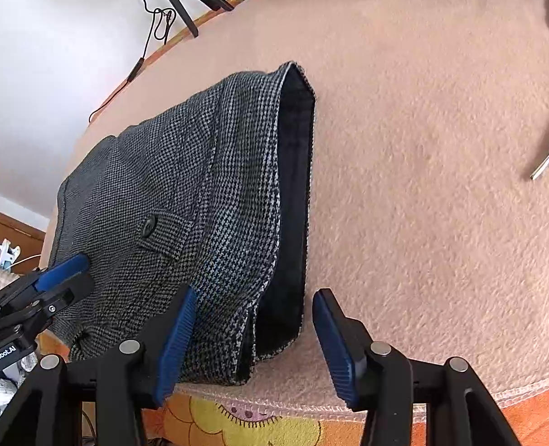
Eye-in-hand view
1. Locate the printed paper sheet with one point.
Not in view
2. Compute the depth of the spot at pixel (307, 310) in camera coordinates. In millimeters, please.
131
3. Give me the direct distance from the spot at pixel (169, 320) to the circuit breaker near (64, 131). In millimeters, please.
No circuit breaker in view
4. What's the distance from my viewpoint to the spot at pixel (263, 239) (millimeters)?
121
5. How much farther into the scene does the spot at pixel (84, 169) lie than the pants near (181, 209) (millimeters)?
162
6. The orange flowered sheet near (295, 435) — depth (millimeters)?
110
